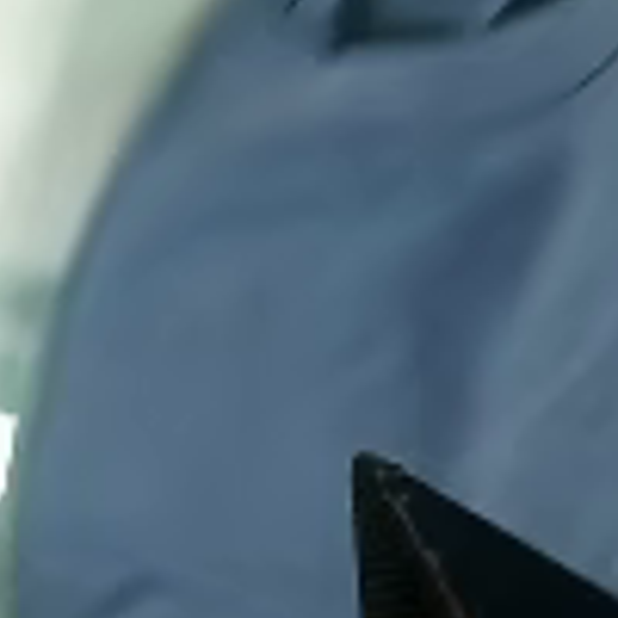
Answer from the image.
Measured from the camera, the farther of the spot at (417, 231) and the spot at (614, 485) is the spot at (614, 485).
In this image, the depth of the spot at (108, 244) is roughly 29 cm.
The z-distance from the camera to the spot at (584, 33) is 32 cm.
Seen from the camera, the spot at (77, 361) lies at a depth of 31 cm.
